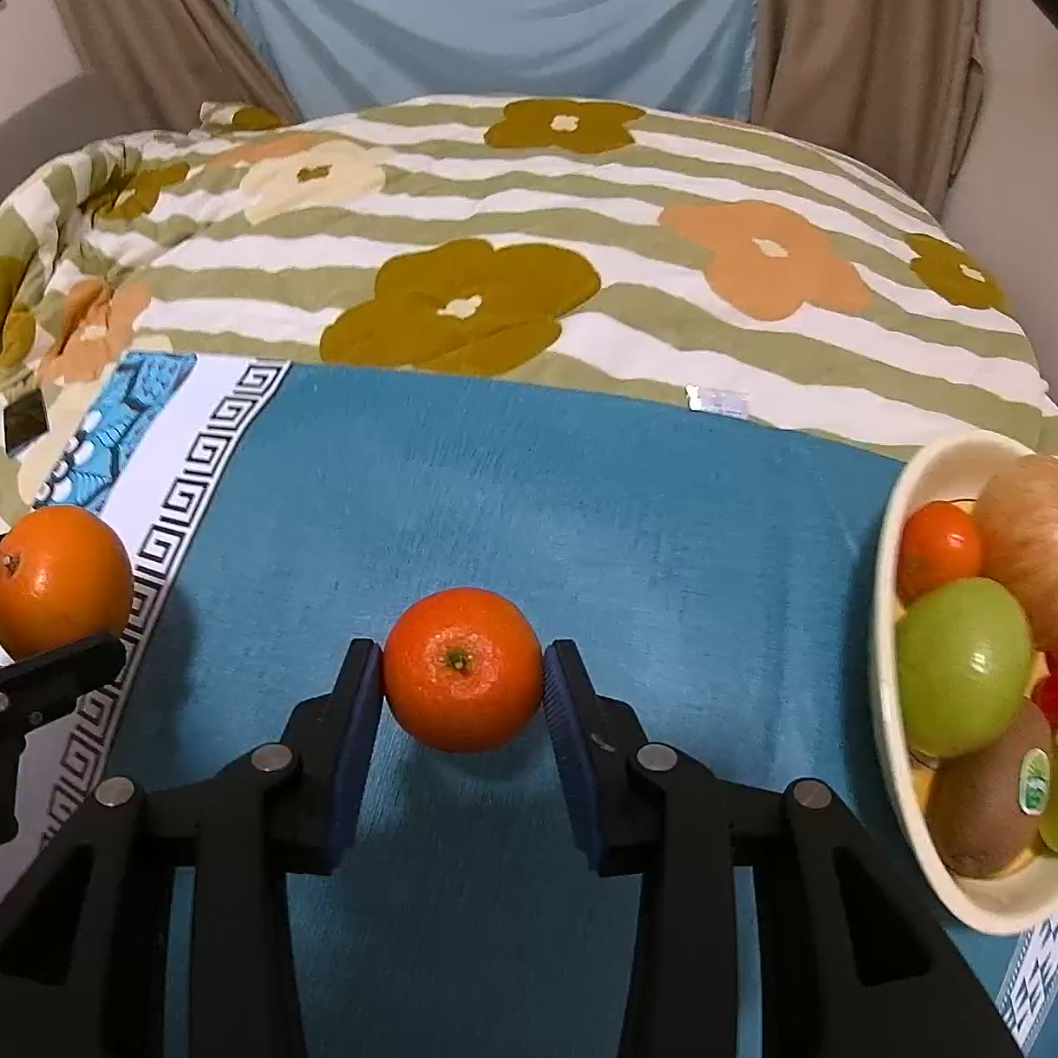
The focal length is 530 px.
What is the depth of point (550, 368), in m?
0.447
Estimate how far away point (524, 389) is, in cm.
22.2
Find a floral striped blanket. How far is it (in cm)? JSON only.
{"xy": [542, 241], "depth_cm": 55.5}
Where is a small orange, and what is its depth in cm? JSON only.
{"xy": [465, 680], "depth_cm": 11.0}
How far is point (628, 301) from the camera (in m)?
0.496
